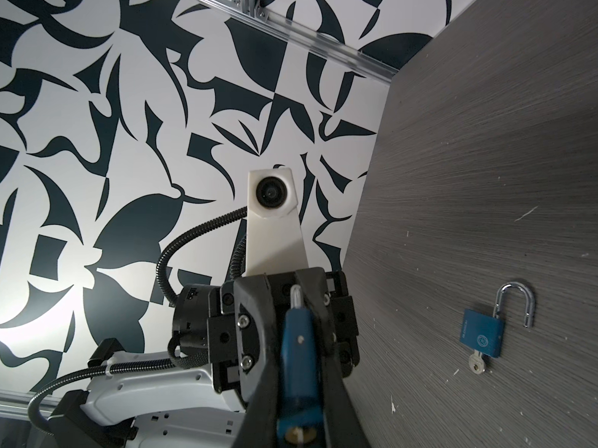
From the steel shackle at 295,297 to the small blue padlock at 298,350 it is 3.3 centimeters.
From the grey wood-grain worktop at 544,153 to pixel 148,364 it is 47.3 centimeters.
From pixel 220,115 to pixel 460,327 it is 66.7 centimeters.
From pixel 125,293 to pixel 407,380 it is 67.1 centimeters.
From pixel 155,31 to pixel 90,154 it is 32.8 centimeters.
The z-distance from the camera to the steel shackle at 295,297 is 11.8 centimeters.
